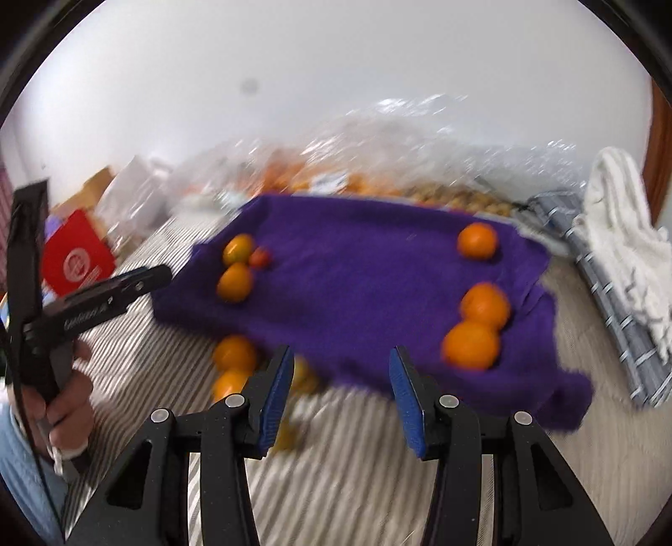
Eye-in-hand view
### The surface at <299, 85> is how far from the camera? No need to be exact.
Roughly 34cm

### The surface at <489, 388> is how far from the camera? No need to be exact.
Roughly 13cm

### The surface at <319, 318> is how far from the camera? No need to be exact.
Roughly 22cm

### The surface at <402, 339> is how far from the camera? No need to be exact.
Roughly 19cm

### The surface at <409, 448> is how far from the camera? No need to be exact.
Roughly 14cm

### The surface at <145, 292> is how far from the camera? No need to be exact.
Roughly 16cm

